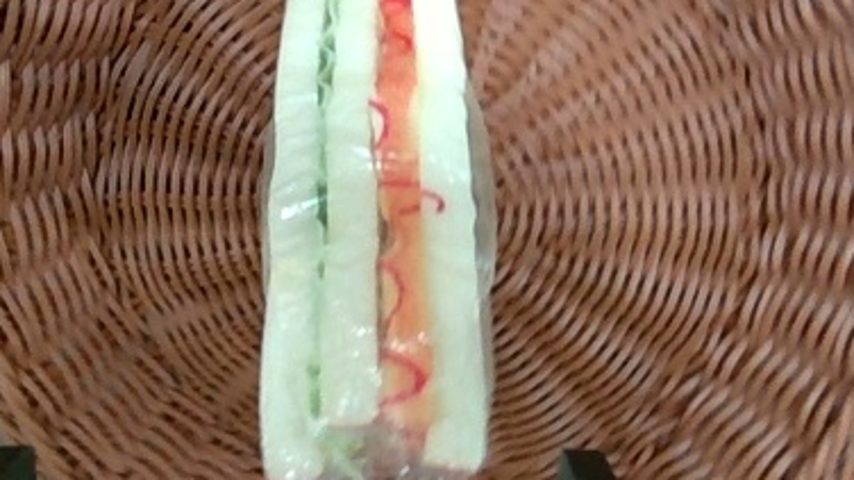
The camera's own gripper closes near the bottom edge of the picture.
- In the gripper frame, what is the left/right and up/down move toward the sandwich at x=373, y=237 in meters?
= 0.013 to the right / 0.032 up
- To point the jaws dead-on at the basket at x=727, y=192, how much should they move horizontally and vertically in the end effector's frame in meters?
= 0.128 to the right / 0.028 up
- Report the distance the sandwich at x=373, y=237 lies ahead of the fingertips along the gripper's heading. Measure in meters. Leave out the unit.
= 0.046
